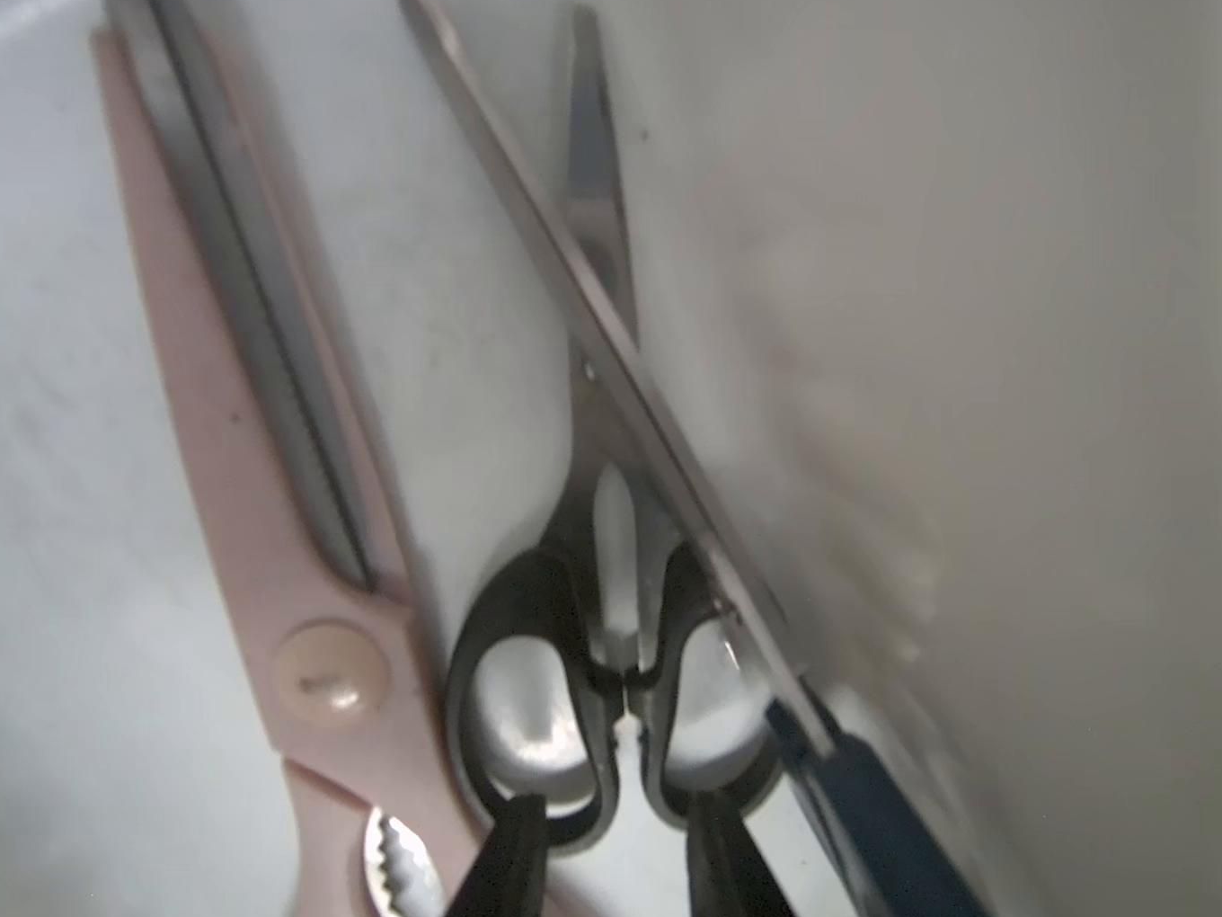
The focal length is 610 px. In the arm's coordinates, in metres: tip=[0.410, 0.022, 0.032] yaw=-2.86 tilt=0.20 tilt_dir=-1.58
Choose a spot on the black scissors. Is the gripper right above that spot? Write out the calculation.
Black scissors: pixel (537, 600)
Going straight down, the gripper lands at: (615, 771)
Gap right in the picture ≈ -0.013 m
Gap up in the picture ≈ 0.031 m
Picture right, in the arm's axes = (cos(yaw), sin(yaw)) = (cos(-2.86), sin(-2.86)) = (-0.961, -0.278)
Picture up, in the arm's axes = (-sin(yaw), cos(yaw)) = (0.278, -0.961)
Move = gap right × picture right + gap up × picture up = -0.013 × (-0.961, -0.278) + 0.031 × (0.278, -0.961) = (0.021, -0.026) m
New position = tip + move = (0.410, 0.022) + (0.021, -0.026) = (0.431, -0.004) m
Distance to move = √(0.021² + (-0.026)²) = 0.033 m
Lined up (within 0.02 m)? 0.033 ≥ 0.02, so no
